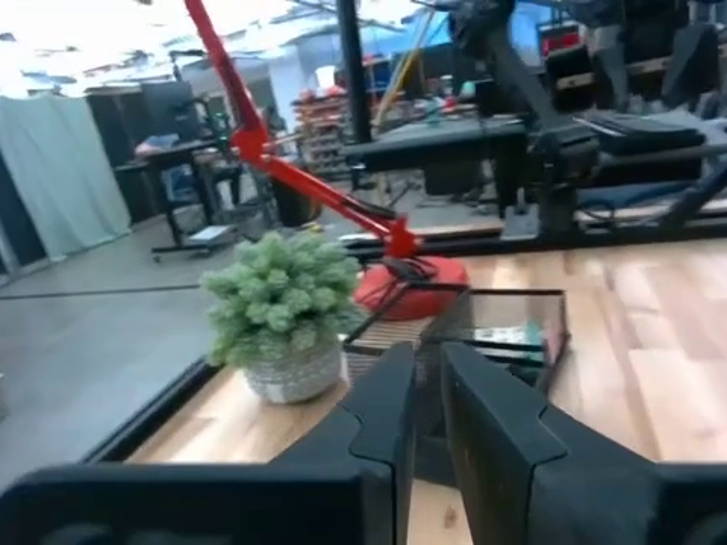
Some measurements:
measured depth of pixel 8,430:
2.026 m
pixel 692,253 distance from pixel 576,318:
0.222 m
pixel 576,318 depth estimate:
0.489 m
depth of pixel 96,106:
4.382 m
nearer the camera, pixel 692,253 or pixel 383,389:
pixel 383,389
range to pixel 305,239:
0.447 m
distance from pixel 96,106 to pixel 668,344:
4.988 m
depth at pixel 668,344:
0.417 m
